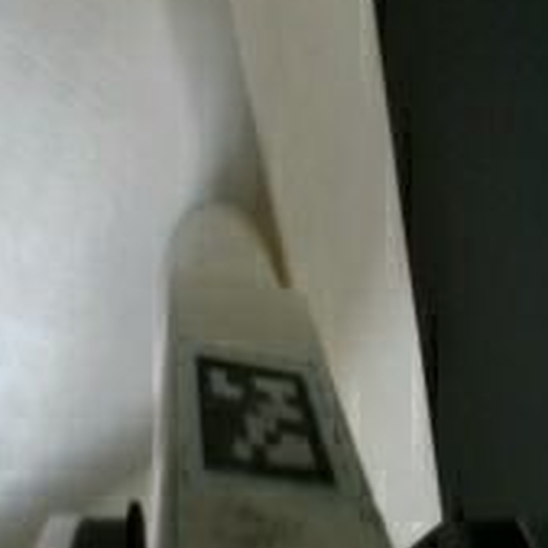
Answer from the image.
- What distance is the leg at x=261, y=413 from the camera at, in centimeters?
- Maybe 7.5 cm.
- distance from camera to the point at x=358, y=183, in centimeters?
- Depth: 11.4 cm.
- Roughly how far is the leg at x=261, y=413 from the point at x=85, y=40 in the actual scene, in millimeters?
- I'd say 78 mm.
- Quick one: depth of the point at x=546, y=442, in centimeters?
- Depth: 17.4 cm.
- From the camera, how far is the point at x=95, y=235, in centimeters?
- I'd estimate 13.3 cm.
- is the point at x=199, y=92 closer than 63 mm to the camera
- No.
